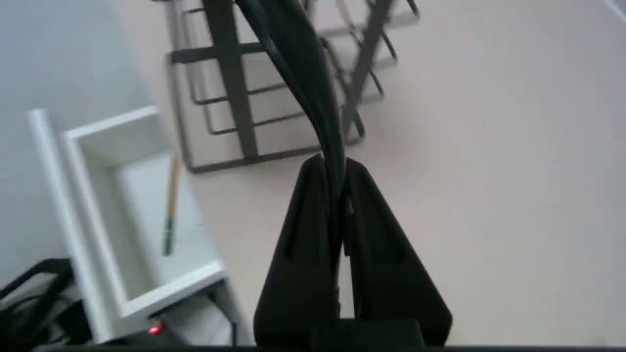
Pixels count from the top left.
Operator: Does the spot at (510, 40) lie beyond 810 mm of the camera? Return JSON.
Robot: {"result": false}
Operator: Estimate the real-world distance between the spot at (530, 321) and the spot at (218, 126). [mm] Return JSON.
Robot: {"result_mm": 307}
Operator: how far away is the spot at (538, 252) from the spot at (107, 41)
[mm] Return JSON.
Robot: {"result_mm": 1393}
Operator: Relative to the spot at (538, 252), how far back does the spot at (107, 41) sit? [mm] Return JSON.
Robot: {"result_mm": 861}
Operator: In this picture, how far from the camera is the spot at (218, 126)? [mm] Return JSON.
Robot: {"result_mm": 273}
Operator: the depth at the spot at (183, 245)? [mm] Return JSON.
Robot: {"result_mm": 635}
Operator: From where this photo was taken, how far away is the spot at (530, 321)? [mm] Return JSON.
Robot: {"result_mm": 259}
